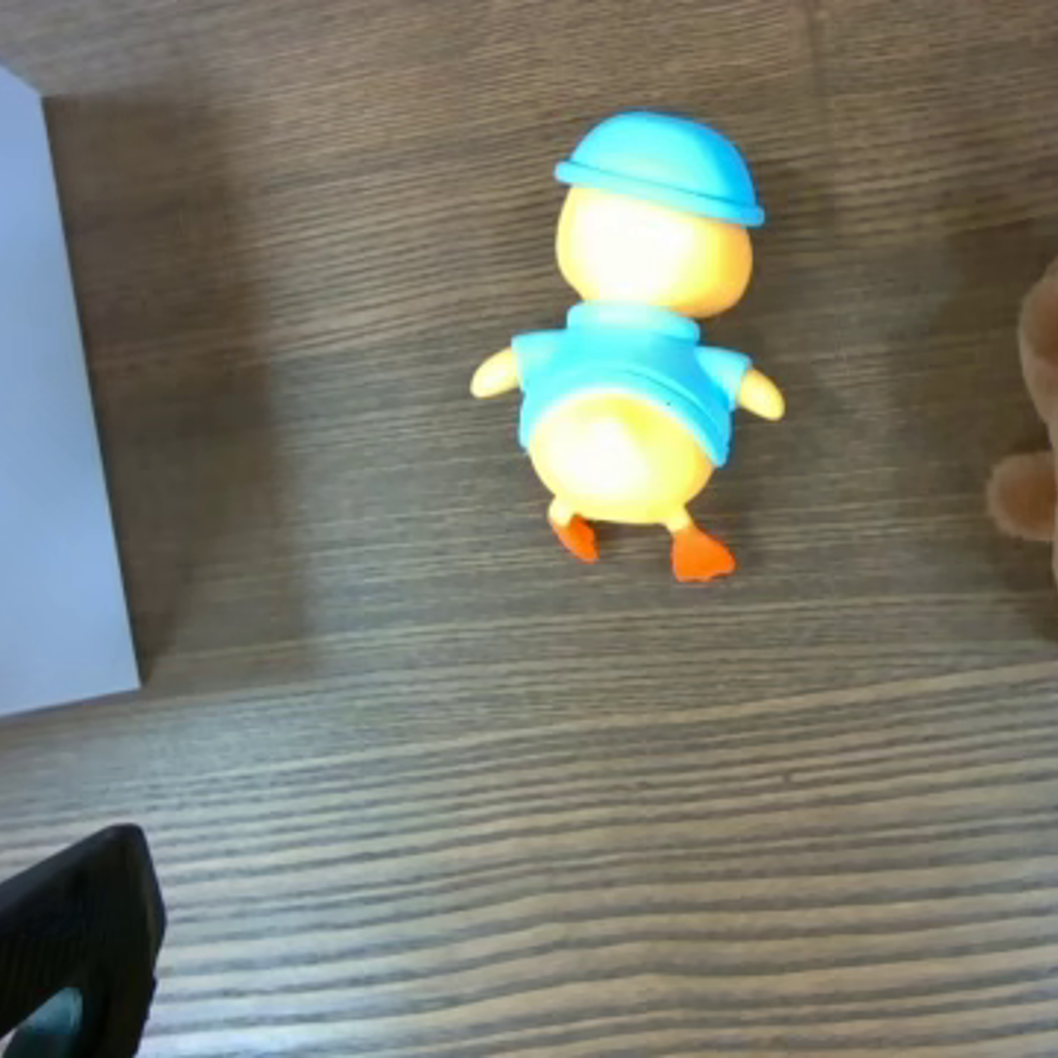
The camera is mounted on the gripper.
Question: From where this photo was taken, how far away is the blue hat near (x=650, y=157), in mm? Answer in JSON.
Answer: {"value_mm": 229}

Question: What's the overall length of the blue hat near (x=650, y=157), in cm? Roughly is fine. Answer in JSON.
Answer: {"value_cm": 4}

